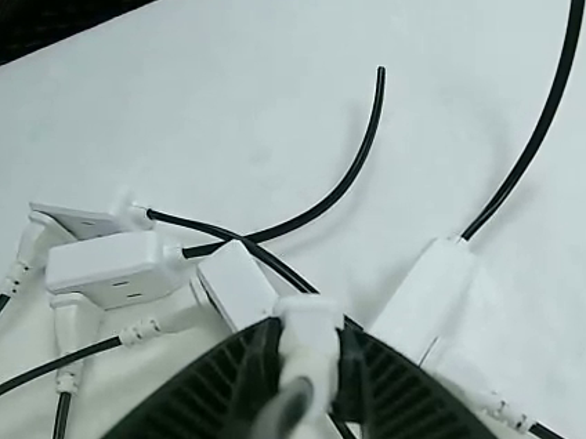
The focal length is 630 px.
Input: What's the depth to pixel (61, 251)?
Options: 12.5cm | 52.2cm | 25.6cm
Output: 25.6cm
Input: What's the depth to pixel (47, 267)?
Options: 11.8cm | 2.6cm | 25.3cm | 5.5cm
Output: 25.3cm
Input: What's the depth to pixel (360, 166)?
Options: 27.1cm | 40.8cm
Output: 27.1cm
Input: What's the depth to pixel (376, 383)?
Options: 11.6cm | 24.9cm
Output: 11.6cm
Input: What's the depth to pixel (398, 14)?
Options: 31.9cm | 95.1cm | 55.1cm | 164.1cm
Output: 31.9cm
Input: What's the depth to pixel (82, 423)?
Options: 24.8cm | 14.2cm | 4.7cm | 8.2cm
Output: 24.8cm
